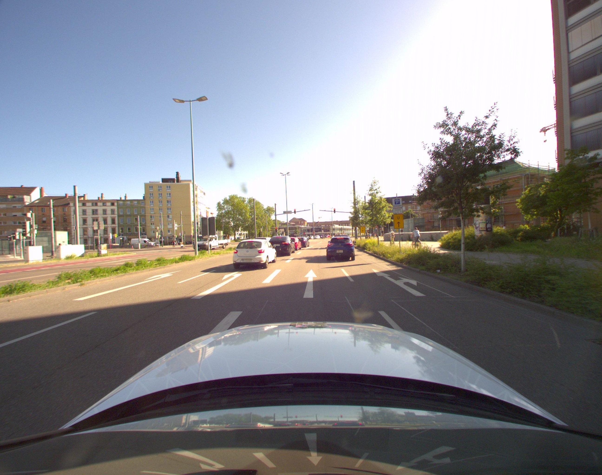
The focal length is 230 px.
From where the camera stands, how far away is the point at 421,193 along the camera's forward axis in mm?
8868

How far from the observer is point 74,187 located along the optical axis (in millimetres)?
22414

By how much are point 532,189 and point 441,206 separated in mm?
26034

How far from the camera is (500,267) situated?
5.78 meters

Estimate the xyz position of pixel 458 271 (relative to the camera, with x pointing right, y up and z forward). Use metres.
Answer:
(5.64, -1.28, 8.28)

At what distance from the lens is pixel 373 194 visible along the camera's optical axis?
775 inches

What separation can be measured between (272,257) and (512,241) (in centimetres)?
1651

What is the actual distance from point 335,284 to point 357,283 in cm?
71

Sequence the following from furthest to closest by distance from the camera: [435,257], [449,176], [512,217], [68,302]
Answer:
[512,217]
[435,257]
[449,176]
[68,302]

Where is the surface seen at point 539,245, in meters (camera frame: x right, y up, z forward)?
(13.91, -0.57, 13.37)

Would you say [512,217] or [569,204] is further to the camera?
[512,217]

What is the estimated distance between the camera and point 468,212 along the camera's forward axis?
7539 millimetres

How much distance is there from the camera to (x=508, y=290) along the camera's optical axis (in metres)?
5.51

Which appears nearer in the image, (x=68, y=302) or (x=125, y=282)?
(x=68, y=302)

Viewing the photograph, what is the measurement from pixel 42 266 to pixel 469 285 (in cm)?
2432

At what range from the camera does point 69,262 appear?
17261 mm

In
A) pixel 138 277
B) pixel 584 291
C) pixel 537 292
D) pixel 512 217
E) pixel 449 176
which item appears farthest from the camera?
pixel 512 217

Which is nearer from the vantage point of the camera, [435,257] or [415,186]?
[415,186]

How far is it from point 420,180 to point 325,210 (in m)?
30.7

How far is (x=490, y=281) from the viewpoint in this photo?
5.85 metres

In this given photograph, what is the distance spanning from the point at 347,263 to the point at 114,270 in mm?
11675

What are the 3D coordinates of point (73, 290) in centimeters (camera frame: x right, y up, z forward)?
(-699, -163, 680)

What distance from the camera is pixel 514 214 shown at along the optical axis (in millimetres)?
38108
